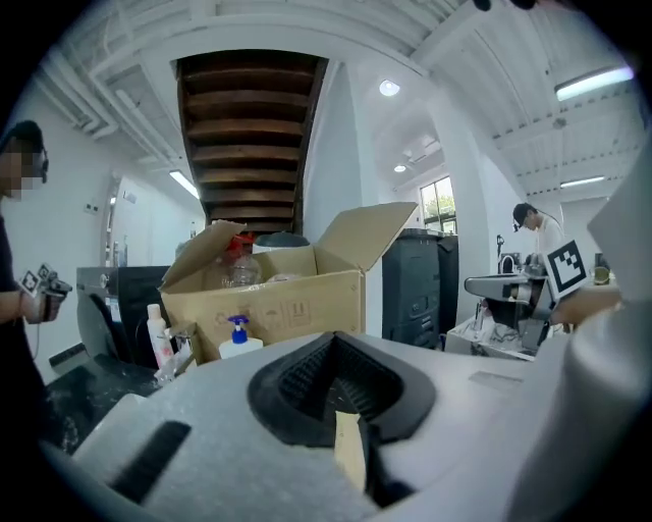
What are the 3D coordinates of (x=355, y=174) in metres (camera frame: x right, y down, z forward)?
(0.129, -0.429, 0.719)

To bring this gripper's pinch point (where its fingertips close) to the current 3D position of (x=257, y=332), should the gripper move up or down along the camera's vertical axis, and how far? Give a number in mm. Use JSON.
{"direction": "down", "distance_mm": 120}

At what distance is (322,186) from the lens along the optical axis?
129.9cm

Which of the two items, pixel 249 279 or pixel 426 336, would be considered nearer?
pixel 249 279

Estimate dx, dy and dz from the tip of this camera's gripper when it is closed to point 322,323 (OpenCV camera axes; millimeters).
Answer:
(-26, 107, 254)

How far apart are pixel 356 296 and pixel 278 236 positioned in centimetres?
101.3

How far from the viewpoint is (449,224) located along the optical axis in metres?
4.827

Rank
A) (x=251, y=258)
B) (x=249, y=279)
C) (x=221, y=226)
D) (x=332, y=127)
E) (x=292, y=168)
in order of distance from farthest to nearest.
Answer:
(x=292, y=168) → (x=332, y=127) → (x=251, y=258) → (x=249, y=279) → (x=221, y=226)

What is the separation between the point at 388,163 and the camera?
16.213ft

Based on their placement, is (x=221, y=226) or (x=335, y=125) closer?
(x=221, y=226)

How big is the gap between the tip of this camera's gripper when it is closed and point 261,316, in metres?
0.274

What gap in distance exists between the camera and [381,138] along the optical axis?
420.4 cm

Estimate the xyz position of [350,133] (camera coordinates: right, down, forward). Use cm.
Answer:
(12.0, -71.3, 72.2)

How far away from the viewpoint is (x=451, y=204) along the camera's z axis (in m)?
4.629

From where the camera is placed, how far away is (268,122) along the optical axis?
1115mm

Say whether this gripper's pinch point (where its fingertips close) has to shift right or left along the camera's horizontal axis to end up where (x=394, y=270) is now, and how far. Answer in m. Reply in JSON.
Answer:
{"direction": "right", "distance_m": 0.375}

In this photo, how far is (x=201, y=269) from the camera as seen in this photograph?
0.535 m

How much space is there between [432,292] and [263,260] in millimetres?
1104

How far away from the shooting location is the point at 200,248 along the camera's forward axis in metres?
0.329

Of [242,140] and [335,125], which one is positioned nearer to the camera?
[335,125]

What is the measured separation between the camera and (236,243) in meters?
0.653

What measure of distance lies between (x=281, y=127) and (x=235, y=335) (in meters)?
1.685

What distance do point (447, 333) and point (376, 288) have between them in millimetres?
411

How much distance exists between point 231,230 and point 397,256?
0.840m

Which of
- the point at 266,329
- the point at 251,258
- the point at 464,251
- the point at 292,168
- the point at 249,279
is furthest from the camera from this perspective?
the point at 292,168

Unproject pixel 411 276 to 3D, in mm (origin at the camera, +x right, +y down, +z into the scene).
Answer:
(490, 107, 861)

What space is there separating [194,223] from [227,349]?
1.794 metres
